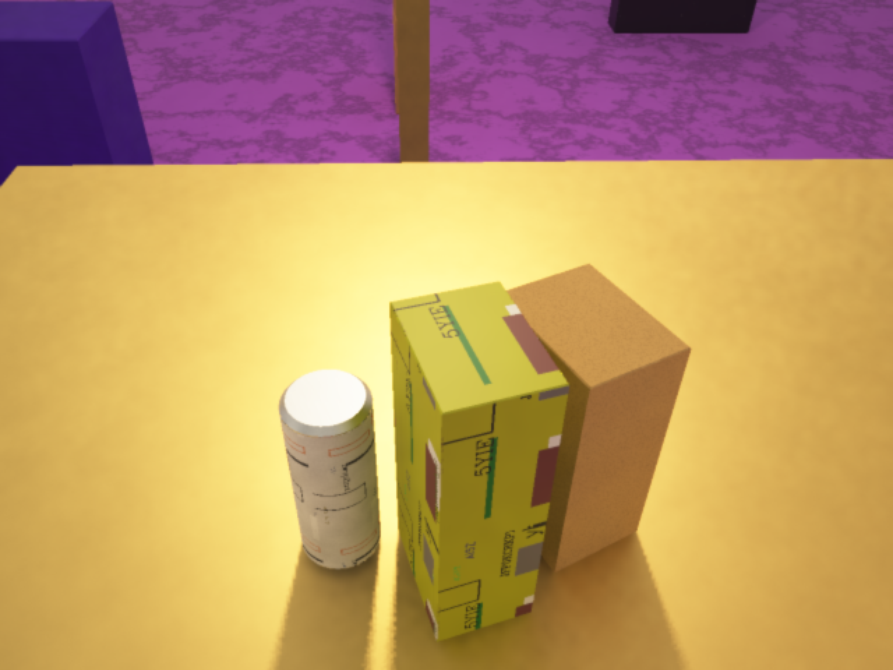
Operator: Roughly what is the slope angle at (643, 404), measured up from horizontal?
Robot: 90 deg
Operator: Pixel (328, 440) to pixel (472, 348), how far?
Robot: 10 cm
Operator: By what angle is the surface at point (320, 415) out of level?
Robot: 0 deg
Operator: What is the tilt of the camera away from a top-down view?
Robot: 50 deg
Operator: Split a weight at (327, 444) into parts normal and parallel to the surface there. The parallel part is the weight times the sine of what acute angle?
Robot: 90 deg
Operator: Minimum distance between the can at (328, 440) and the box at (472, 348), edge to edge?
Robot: 1 cm
